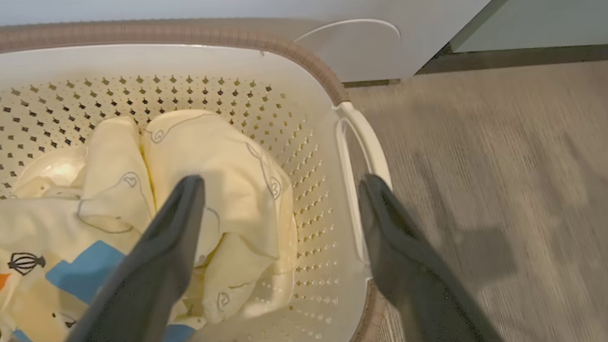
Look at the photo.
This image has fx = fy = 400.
The clothes near (x=220, y=160) closer than 10 cm to the lens? Yes or no?
no
Could you estimate how far the point at (x=80, y=146) is from the camera in centimetres? Reply in plain English.
The point at (x=80, y=146) lies at roughly 32.8 cm from the camera.
Estimate the camera's range to the point at (x=75, y=237). [centimetres] Reply in plain English.
Measured from the camera, the point at (x=75, y=237) is 23.7 cm away.
Looking at this photo, what's the depth of the point at (x=410, y=39) in centimetres? Reply in plain English.
The range from the camera to the point at (x=410, y=39) is 34.7 cm.
How far off is the point at (x=496, y=276) from whoever took this picture in centimetres? Reply in plain English.
Looking through the camera, the point at (x=496, y=276) is about 43.1 cm away.
How far into the scene is the point at (x=348, y=32), counting from the camera in centimetres? Reply in plain English.
The point at (x=348, y=32) appears at a camera distance of 31.5 cm.
Between the point at (x=474, y=128) and the point at (x=11, y=29), which is further from where the shot was taken? Reply in plain English.
Ranking the point at (x=11, y=29) and the point at (x=474, y=128) by depth, the farther comes out as the point at (x=474, y=128).
How far from the point at (x=348, y=32) is the clothes near (x=220, y=160) in centimetres? Reply in plain English.
The clothes near (x=220, y=160) and the point at (x=348, y=32) sit about 14.5 cm from each other.
